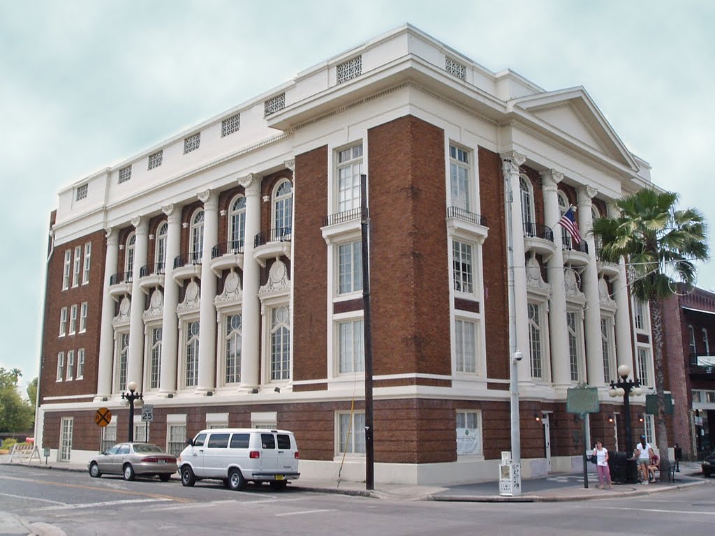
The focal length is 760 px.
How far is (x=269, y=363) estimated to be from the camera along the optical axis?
112 ft

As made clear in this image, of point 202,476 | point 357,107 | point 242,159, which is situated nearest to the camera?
point 202,476

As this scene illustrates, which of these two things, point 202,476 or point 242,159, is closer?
point 202,476

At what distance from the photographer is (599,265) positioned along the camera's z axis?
1492 inches

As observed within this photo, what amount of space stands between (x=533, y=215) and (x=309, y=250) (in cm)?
1066

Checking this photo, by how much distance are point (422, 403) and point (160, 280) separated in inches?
779

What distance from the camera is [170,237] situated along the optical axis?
40.7 m

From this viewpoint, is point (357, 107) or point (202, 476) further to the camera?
point (357, 107)

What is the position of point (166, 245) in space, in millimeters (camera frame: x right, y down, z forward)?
(-10431, -1239, 41500)

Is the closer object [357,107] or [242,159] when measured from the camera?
[357,107]

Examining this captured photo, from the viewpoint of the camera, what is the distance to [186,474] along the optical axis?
26.6 meters

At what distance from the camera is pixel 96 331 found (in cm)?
4547

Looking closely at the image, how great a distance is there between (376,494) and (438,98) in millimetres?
15669

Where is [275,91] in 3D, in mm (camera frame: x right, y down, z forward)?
(-3850, -8307, 35656)

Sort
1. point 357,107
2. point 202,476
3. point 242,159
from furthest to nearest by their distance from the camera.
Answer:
point 242,159 → point 357,107 → point 202,476

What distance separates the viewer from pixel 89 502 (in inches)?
835

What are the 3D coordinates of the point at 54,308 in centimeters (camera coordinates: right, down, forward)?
(-2002, 266, 5025)

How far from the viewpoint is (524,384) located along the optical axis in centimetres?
3062

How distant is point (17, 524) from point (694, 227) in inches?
981

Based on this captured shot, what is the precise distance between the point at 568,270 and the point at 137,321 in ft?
76.4

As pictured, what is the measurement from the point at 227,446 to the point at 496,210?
49.1 feet

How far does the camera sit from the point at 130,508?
1970cm

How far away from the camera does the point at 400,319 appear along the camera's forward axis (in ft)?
90.2
